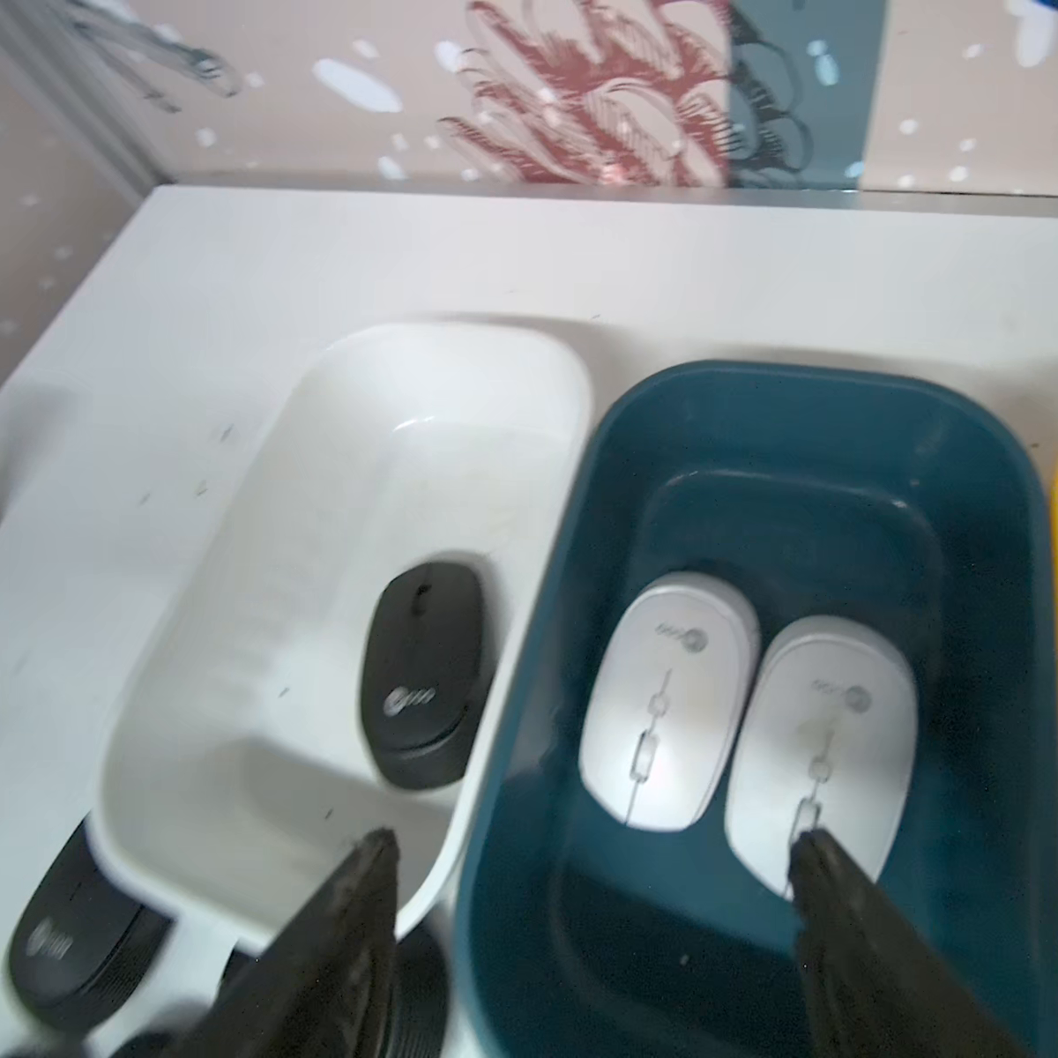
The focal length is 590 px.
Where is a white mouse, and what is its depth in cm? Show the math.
Position in the image: (668, 696)
Edge pixels: (595, 680), (739, 721)
Size in pixels = sqrt((739 - 595)^2 + (721 - 680)^2) = 150 px
Real size: about 5.8 cm
Depth = focal length * real size / size in pixels = 590 * 5.8 / 150 = 22.8 cm
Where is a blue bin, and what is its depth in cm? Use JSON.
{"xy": [845, 490], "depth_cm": 27.8}
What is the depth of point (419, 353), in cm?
31.5
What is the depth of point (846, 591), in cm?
26.3
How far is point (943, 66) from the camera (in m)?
0.330
